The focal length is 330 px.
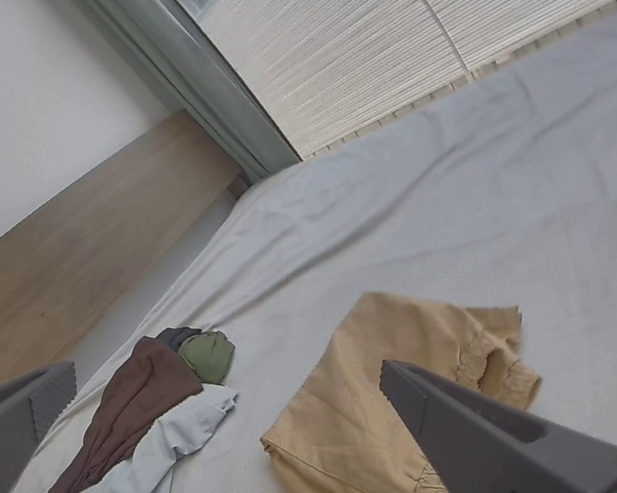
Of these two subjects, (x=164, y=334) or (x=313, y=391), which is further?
(x=164, y=334)

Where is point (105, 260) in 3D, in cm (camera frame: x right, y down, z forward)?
(-63.7, 5.9, 91.9)

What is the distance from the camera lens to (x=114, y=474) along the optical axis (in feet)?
1.320

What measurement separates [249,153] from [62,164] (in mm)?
760

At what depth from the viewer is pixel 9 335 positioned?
660 mm

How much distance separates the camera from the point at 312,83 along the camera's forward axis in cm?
118.6

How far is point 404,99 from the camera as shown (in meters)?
1.108

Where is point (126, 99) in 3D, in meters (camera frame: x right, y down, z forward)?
(-0.753, -0.619, 1.150)

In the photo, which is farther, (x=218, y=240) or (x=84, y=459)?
(x=218, y=240)

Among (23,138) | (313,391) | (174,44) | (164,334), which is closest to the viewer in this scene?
(313,391)

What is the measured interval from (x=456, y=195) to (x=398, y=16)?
754mm

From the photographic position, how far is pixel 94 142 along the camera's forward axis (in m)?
1.012

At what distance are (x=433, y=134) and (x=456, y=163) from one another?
0.186m

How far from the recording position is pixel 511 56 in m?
0.856

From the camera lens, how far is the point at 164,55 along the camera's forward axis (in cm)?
108.6

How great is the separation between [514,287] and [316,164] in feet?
2.934

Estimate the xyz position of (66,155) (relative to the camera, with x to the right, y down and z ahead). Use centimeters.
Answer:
(-83.9, -31.0, 91.9)

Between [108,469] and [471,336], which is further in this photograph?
[108,469]

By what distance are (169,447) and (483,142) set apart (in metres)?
0.759

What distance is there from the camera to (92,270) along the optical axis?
0.883 metres

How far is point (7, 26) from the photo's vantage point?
750 millimetres

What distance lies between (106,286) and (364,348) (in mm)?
858

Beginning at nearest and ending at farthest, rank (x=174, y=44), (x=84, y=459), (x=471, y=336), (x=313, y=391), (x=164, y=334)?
(x=471, y=336) < (x=313, y=391) < (x=84, y=459) < (x=164, y=334) < (x=174, y=44)
